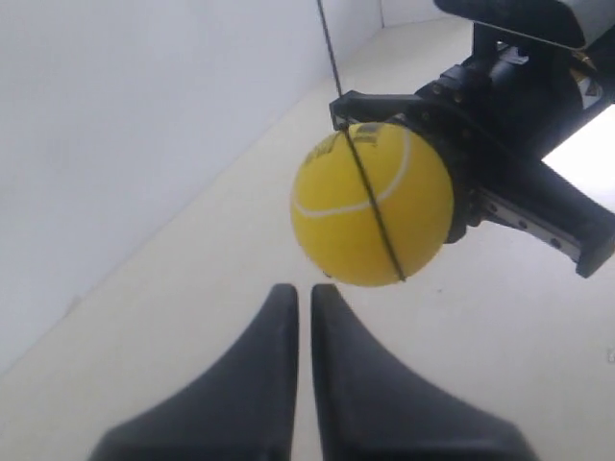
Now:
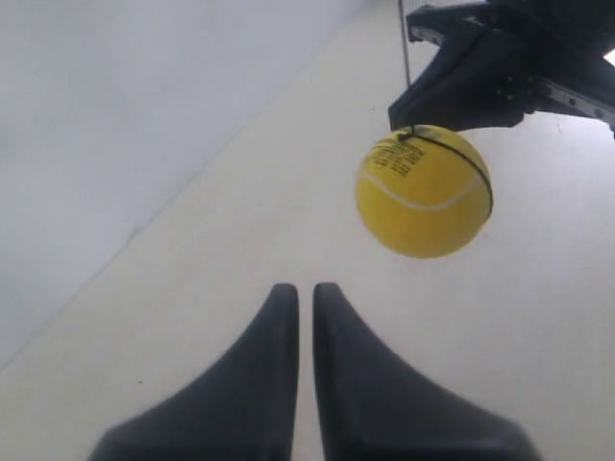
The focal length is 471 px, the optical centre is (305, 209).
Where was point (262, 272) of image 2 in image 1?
[212, 342]
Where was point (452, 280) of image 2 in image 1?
[412, 341]
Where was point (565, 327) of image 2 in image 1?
[533, 389]
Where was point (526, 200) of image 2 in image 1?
[485, 252]
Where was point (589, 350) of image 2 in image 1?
[560, 413]
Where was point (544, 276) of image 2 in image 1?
[508, 332]
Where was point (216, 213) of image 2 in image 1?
[168, 280]
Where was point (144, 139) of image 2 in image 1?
[92, 206]
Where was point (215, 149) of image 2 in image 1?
[173, 214]
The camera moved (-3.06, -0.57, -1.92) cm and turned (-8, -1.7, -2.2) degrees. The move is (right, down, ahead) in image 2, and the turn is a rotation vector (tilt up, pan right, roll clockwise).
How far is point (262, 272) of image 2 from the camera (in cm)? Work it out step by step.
Same point in image 1: (212, 342)
Lens distortion: small
Corrected for the turn = (212, 342) rotated by (8, 1.7, 2.2) degrees = (225, 270)
Parallax in x = 225 - 262 = -37 px
Pixels from centre = 225 - 305 = -80 px
Depth = (focal length × move right - pixels from centre × move ahead) / parallax = (471 × (-3.06) - (-80) × (-1.92)) / (-37) = (-1441.26 - 153.6) / (-37) = -1594.86 / (-37) = 43.1 cm
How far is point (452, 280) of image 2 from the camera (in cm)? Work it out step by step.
Same point in image 1: (412, 341)
Lens distortion: small
Corrected for the turn = (412, 341) rotated by (8, 1.7, 2.2) degrees = (420, 277)
Parallax in x = 420 - 452 = -32 px
Pixels from centre = 420 - 305 = 115 px
Depth = (focal length × move right - pixels from centre × move ahead) / parallax = (471 × (-3.06) - 115 × (-1.92)) / (-32) = (-1441.26 - (-220.8)) / (-32) = -1220.46 / (-32) = 38.1 cm
